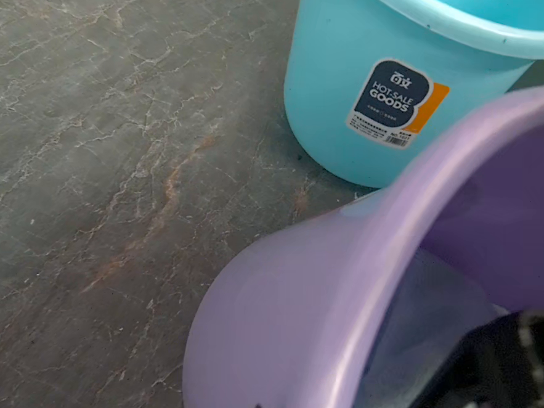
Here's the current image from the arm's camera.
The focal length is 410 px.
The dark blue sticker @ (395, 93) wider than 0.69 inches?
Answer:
yes
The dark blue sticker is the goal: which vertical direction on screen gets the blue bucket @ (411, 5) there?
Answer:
down
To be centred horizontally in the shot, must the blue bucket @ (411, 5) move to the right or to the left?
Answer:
left
